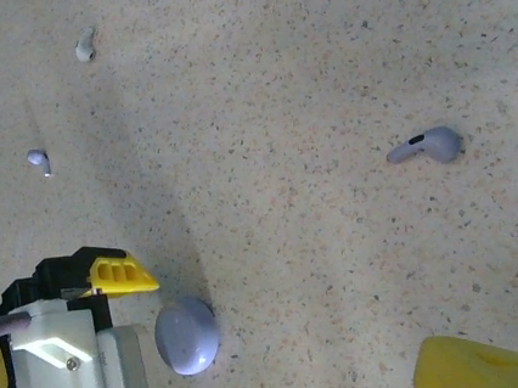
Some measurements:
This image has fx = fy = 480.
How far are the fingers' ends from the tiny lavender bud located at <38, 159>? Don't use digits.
forty-two centimetres
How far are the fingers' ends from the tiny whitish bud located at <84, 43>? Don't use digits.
thirty-nine centimetres
